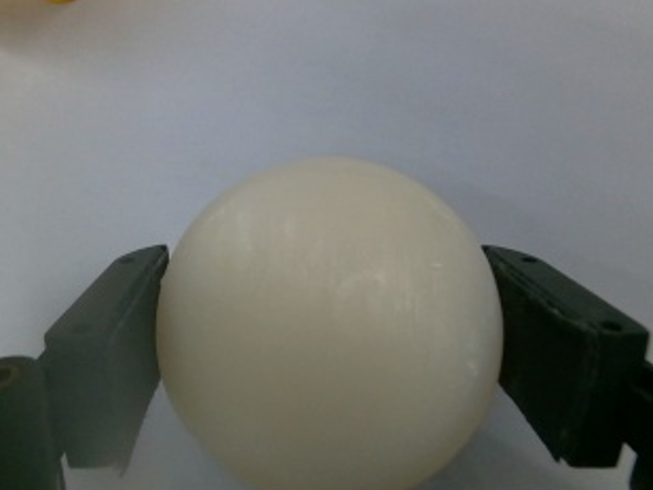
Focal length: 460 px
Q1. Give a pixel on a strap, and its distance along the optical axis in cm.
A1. This image doesn't seem to have a strap in it.

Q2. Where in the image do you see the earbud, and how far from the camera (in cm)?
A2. This image doesn't seem to have an earbud in it.

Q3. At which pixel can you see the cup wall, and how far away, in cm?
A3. This photo doesn't show any cup wall.

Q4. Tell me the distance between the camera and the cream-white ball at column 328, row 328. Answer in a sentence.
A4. That's 6.9 cm.

